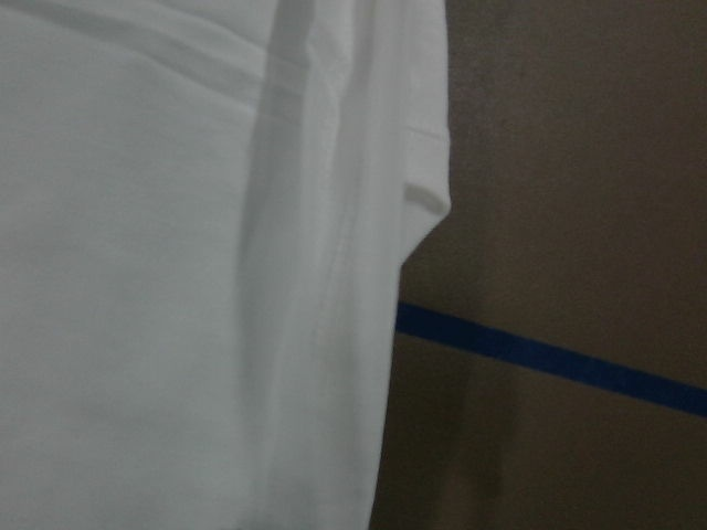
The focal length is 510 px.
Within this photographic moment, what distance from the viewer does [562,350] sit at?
0.583ft

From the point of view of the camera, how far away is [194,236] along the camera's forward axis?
153 mm

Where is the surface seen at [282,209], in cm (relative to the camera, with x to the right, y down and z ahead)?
(-2.3, -1.7, 15.9)

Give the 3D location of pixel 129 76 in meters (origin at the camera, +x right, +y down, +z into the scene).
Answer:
(-0.068, -0.056, 0.154)

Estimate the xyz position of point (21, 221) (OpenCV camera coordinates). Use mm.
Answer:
(-93, -12, 143)

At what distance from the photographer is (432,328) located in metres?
0.17

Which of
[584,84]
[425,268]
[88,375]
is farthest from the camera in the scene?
[584,84]

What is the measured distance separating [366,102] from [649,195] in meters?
0.11

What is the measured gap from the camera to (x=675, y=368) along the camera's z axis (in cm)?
18.8

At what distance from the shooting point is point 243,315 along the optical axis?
0.500ft

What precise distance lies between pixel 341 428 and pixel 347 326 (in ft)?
0.10

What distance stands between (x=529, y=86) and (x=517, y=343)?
9.3cm

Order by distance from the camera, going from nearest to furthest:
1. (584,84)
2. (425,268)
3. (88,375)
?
(88,375) → (425,268) → (584,84)

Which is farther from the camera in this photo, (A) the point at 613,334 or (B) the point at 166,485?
(A) the point at 613,334

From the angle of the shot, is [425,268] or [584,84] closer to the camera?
[425,268]

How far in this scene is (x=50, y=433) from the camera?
0.450 ft

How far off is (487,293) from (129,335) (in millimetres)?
113

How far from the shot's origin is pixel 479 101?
0.18 metres

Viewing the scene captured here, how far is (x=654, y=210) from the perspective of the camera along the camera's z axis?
0.634 feet

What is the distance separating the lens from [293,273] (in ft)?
0.51

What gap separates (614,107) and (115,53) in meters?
0.18

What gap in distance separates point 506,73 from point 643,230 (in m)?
0.08
